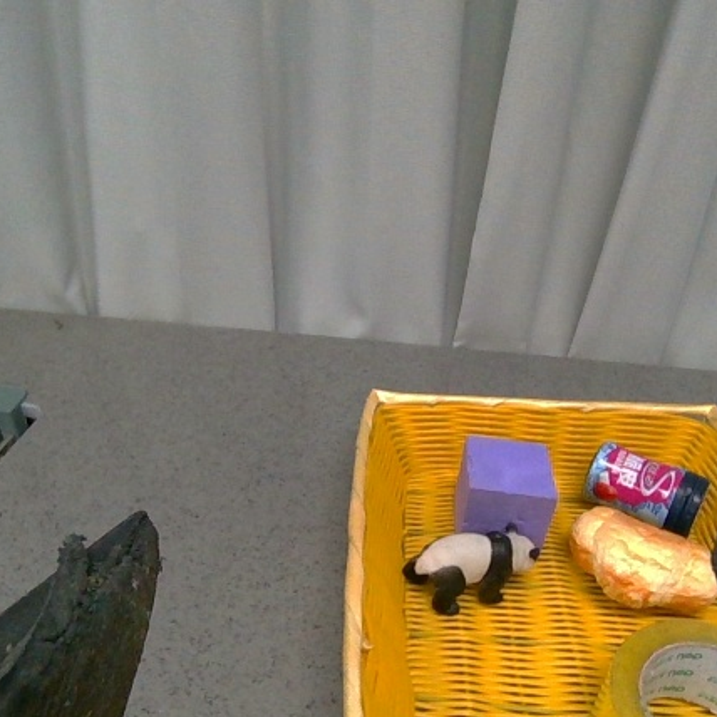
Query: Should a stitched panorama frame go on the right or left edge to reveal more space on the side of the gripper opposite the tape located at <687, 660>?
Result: left
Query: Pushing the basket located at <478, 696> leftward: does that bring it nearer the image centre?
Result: yes
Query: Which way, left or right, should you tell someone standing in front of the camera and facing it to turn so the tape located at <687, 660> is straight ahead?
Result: left
